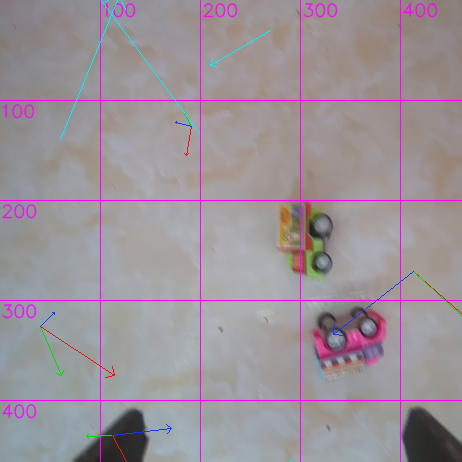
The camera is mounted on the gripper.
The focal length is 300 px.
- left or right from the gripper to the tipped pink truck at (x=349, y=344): Right
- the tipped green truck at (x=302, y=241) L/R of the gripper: Right
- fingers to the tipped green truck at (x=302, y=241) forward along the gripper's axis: 4.6 inches
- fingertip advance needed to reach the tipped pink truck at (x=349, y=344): 3.3 inches
